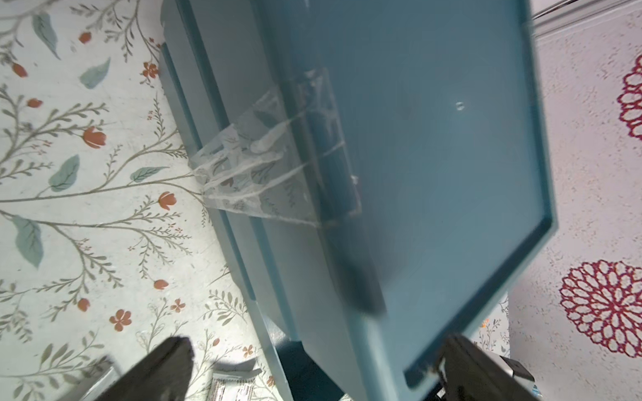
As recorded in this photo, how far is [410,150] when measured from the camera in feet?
0.369

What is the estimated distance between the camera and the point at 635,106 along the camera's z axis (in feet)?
1.554

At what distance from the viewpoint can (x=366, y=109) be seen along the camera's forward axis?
3.89 inches

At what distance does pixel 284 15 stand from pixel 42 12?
259 mm

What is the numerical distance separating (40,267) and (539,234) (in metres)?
0.363

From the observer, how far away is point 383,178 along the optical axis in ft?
0.345

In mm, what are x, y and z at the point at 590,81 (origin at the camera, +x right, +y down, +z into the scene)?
(508, -211, 516)

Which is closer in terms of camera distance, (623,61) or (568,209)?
(623,61)

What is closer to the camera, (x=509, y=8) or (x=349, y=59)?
(x=349, y=59)

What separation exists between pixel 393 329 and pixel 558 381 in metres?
0.807

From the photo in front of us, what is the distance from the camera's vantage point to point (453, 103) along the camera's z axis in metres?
0.128

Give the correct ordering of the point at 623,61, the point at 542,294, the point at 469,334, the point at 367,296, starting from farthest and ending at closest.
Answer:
the point at 542,294 > the point at 623,61 > the point at 469,334 > the point at 367,296

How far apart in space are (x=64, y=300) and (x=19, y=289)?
2.9 centimetres

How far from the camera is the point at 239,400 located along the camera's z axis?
289 mm

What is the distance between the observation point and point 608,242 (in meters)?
0.529

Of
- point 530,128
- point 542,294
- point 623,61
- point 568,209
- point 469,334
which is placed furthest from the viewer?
point 542,294

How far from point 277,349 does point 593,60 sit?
71.1cm

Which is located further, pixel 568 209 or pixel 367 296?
pixel 568 209

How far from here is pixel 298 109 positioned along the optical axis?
87 mm

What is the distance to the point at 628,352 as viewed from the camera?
53.1 centimetres

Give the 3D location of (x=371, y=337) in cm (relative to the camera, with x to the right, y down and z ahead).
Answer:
(1.9, 4.7, 10.4)

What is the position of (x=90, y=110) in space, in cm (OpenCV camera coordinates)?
(-19.2, -7.1, 23.1)

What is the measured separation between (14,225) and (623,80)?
83.7cm
